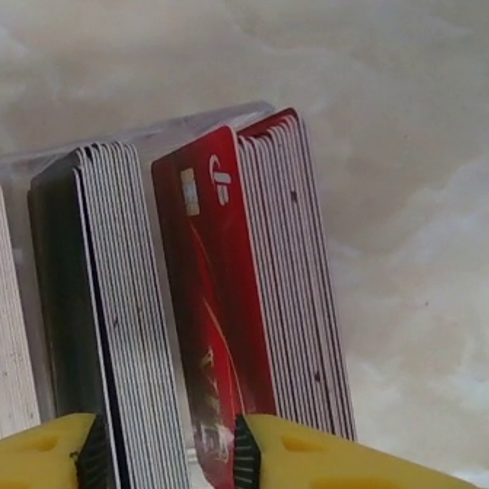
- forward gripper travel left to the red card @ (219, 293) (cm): 3.8
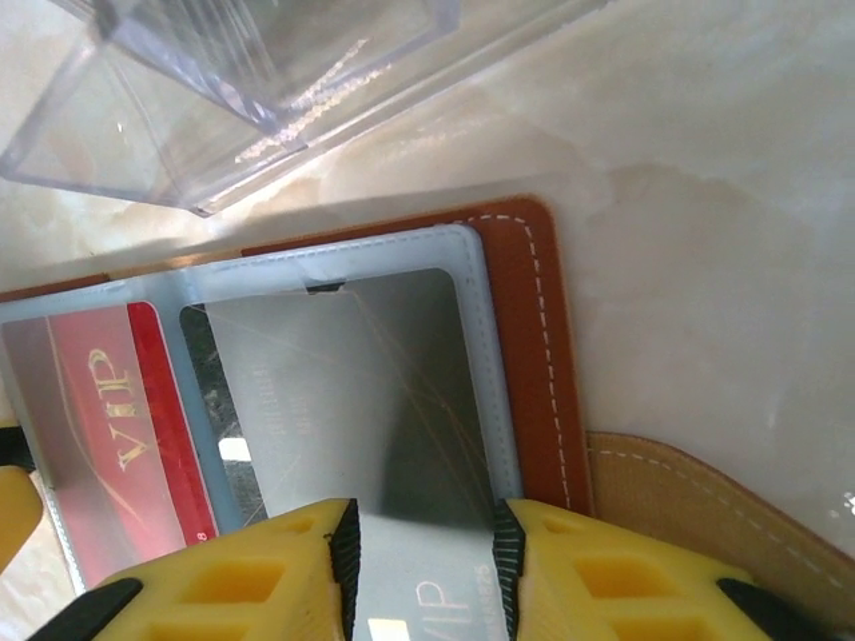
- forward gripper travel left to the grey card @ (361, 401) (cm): 1.6
